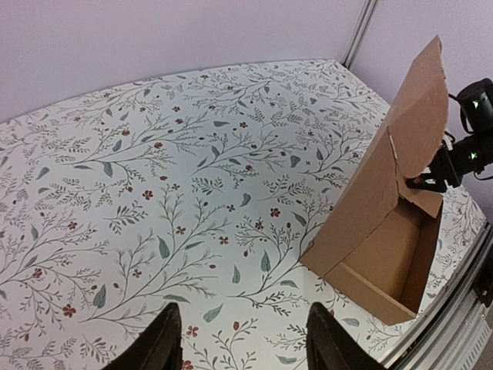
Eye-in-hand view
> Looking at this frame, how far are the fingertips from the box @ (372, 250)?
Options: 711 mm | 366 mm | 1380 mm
366 mm
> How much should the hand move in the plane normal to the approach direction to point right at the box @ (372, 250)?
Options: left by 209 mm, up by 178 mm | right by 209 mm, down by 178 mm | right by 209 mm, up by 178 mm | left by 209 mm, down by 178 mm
right by 209 mm, down by 178 mm
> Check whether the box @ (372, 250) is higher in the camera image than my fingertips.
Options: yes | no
yes
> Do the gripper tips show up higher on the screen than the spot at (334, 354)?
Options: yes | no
yes
